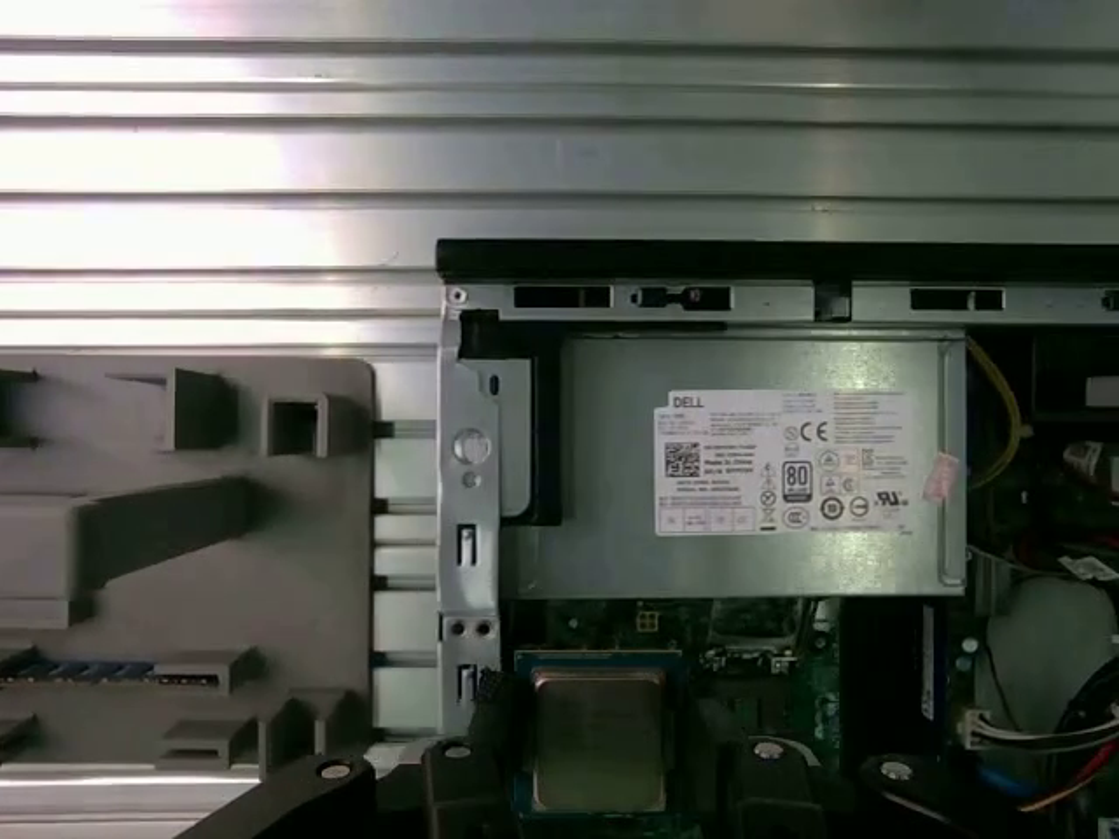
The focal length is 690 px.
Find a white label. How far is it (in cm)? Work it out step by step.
Position in the image: (752, 462)
Endpoints: (654, 463), (911, 459)
Size in pixels = sqrt((911 - 654)^2 + (463 - 459)^2) = 257 px
Physical size ≈ 7.7 cm
Distance = focal length * physical size / size in pixels = 690 * 7.7 / 257 = 20.7 cm
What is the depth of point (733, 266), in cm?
19.0
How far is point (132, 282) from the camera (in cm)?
35.6
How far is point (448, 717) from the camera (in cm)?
18.5
